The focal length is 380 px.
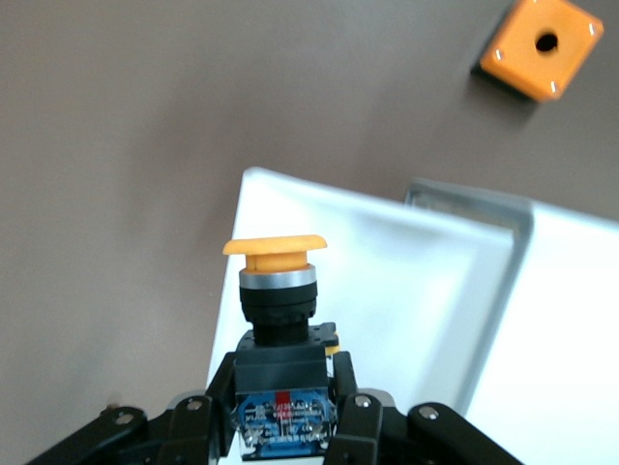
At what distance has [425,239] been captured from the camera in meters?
0.231

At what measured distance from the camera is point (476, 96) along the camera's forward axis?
42.3cm

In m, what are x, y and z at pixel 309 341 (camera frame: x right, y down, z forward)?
(-0.001, 0.039, 0.138)

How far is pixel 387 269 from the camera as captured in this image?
0.246m

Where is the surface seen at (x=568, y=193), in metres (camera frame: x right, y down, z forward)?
(0.307, -0.049, 0.444)

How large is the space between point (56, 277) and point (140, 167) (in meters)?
0.200

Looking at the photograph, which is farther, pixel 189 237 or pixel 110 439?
pixel 189 237

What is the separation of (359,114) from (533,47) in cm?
18.2

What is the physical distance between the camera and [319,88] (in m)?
0.434

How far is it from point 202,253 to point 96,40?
281 mm

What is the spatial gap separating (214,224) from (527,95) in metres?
0.400

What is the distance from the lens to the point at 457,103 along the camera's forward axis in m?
0.427

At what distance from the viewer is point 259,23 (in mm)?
422

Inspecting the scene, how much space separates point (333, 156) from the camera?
0.451m

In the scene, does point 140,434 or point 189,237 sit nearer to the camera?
point 140,434

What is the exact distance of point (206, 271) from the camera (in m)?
0.492

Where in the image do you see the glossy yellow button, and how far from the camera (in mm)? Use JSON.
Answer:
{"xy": [276, 281], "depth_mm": 134}

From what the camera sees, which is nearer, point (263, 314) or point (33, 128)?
point (263, 314)
